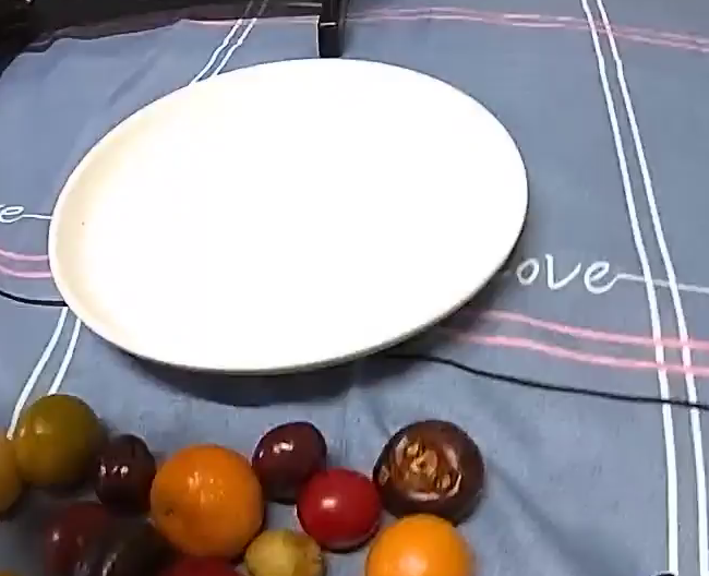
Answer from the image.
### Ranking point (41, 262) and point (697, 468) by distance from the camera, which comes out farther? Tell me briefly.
Point (41, 262) sits farther back.

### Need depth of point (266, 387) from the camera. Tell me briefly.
That's 29.7 centimeters.

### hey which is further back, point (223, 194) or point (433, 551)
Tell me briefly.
Point (223, 194), I'd say.

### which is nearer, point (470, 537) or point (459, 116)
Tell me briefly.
The nearer one is point (470, 537).

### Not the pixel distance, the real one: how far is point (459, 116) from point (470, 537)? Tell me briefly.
I get 24.8 centimeters.

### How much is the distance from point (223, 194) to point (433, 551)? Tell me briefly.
Around 25.1 centimeters, point to point.

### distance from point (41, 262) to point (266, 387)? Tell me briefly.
About 17.6 centimeters.

